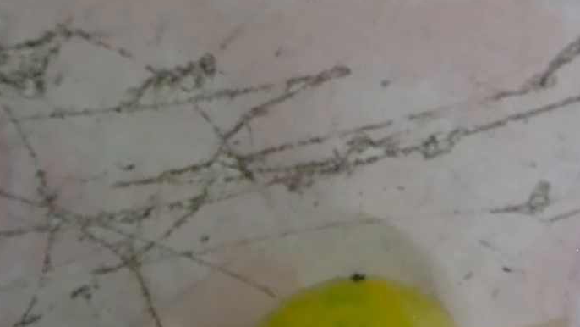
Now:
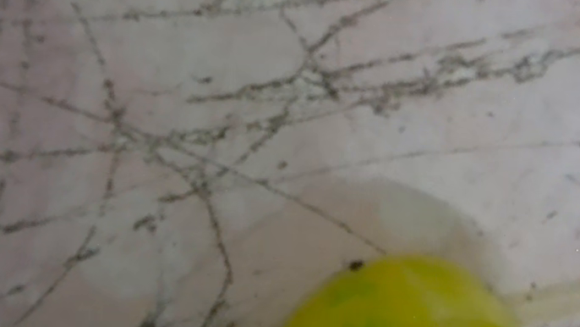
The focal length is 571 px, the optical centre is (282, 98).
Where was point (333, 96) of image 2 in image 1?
[249, 177]
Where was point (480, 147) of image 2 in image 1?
[393, 217]
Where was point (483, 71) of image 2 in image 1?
[391, 149]
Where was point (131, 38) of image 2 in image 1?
[58, 134]
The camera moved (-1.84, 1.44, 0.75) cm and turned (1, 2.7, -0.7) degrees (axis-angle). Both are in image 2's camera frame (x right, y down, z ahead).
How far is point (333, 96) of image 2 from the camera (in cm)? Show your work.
In image 1: (249, 177)
Lens distortion: small
Without the rotation = (249, 177) rotated by (-1, -2.7, 0.7) degrees = (221, 187)
Disparity in x = 221 − 333 = -112 px
Pixels from centre = 221 − 282 = -61 px
Depth = (focal length × move right − pixels from centre × move ahead) ÷ disparity = (571 × (-1.84) − (-61) × 0.75) ÷ (-112) = (-1050.64 − (-45.75)) ÷ (-112) = -1004.89 ÷ (-112) = 9.0 cm
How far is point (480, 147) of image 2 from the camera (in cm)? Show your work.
In image 1: (393, 217)
Lens distortion: small, but non-square pixels can throw off triangulation
Depth by eye ≈ 9.5 cm
